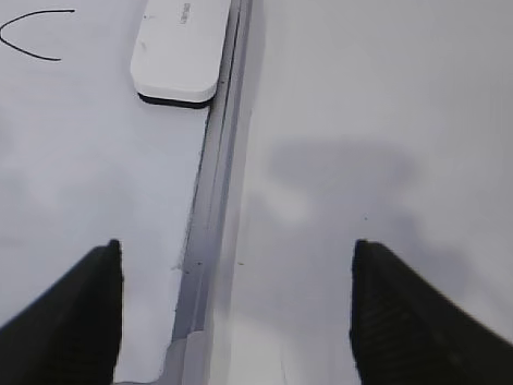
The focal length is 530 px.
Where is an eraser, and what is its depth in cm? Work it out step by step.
Location: (180, 33)
Opposite edges: (140, 25), (225, 40)
Size in pixels = sqrt((225 - 140)**2 + (40 - 25)**2) = 86 px
True size ~ 6.1 cm
Distance from the camera = focal length * true size / size in pixels = 530 * 6.1 / 86 = 37.6 cm
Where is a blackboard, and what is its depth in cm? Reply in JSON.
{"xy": [205, 251], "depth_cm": 32.2}
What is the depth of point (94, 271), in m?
0.101
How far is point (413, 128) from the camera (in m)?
0.402
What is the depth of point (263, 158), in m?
0.375
